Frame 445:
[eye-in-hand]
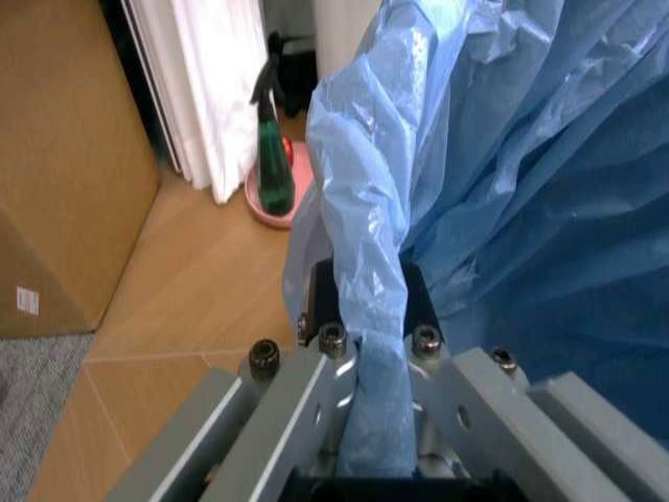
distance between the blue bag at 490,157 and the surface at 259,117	20.7 inches.
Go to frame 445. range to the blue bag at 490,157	6.4 inches.
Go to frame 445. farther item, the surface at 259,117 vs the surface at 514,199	The surface at 259,117.
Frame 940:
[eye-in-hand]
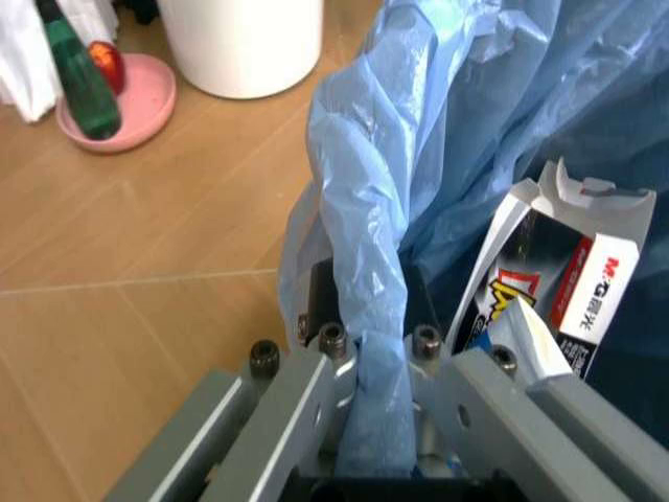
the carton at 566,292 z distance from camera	6.3 inches.
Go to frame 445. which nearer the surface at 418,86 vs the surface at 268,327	The surface at 418,86.
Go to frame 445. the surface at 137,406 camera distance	20.0 inches.
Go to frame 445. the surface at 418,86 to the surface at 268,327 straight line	19.9 inches.
